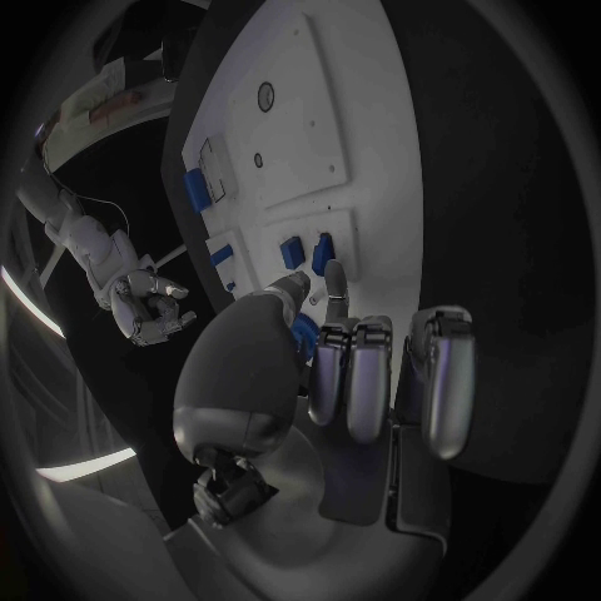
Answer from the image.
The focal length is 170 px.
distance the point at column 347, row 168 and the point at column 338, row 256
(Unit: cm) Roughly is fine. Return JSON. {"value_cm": 6}
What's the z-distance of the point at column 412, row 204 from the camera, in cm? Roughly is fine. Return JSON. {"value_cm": 9}
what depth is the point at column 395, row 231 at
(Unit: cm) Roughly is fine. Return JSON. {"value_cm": 11}
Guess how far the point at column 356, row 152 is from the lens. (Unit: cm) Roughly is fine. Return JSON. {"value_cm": 10}
